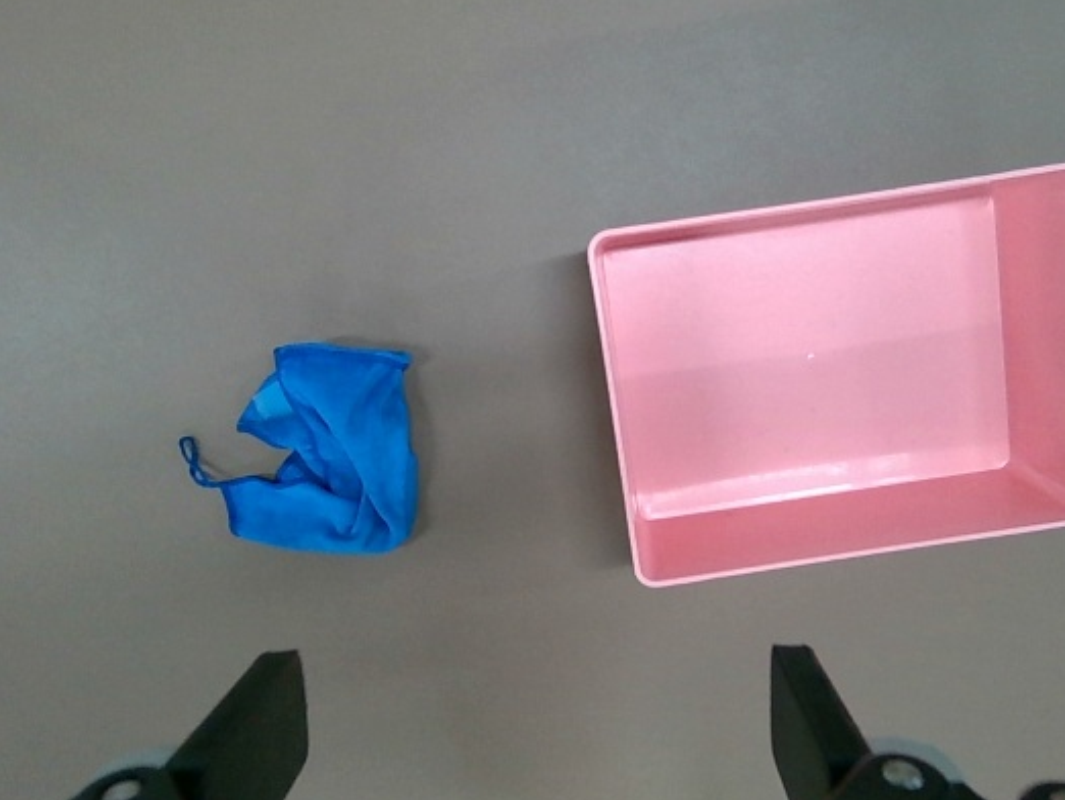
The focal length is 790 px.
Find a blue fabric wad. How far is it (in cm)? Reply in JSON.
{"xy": [343, 494], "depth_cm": 61.4}
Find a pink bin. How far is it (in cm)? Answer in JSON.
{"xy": [851, 376], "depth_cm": 61.2}
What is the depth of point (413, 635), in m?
0.653
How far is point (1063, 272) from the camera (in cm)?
52.8
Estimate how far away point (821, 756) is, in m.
0.115
